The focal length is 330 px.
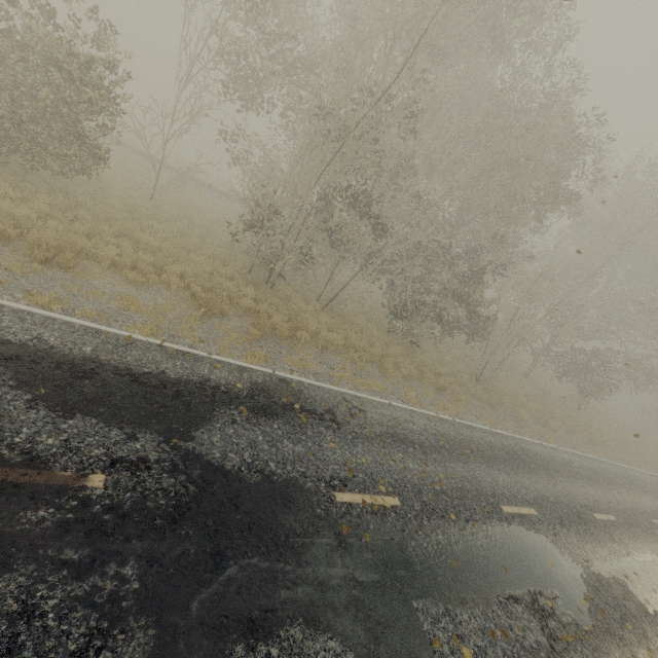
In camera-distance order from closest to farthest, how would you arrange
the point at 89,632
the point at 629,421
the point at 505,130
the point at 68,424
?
the point at 89,632, the point at 68,424, the point at 505,130, the point at 629,421

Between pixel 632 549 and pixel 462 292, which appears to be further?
pixel 462 292

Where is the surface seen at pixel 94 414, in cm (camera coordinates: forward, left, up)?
(475, 339, -124)

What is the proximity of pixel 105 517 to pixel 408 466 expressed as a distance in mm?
5962

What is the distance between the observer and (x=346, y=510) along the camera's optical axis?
18.2 ft

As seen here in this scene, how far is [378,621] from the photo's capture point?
427 cm

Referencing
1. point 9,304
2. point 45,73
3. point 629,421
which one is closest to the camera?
point 9,304

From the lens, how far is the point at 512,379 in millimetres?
23609

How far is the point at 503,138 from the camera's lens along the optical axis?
13.4 meters

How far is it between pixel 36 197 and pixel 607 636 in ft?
60.1

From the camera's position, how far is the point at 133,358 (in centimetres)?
625

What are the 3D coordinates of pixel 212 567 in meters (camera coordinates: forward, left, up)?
(3.83, 1.36, -2.77)

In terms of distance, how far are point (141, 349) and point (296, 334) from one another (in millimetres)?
4831

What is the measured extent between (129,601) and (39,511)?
1.35 meters

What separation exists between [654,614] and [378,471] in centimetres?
733

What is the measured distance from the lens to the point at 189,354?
7.28 meters

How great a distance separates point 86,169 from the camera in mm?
11469

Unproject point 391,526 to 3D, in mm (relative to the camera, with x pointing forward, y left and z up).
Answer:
(5738, -1085, -3452)

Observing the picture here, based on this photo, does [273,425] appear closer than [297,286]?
Yes

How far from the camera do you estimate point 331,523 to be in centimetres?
517

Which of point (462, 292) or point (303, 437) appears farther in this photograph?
point (462, 292)

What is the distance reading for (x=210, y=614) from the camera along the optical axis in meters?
3.45
